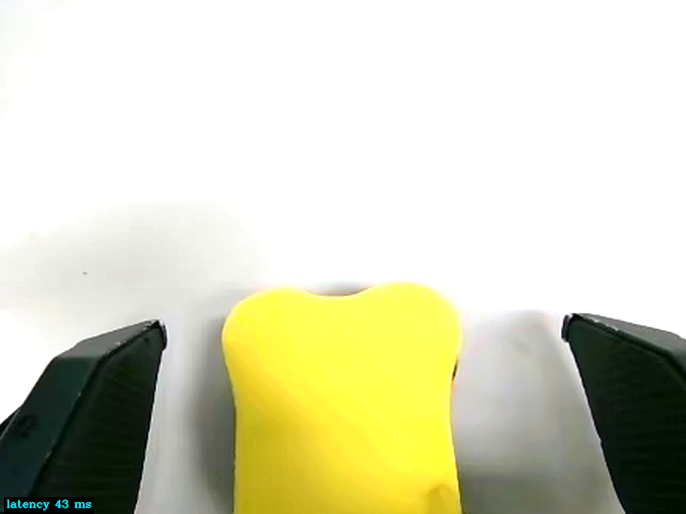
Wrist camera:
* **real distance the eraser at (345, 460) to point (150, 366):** 1.2 in
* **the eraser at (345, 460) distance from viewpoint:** 3.4 in
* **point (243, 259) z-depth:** 4.7 in
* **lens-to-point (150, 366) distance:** 3.3 in
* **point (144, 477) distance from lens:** 3.9 in
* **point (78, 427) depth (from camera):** 2.6 in
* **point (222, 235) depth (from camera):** 4.8 in
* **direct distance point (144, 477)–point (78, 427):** 1.5 in
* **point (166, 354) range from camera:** 4.3 in
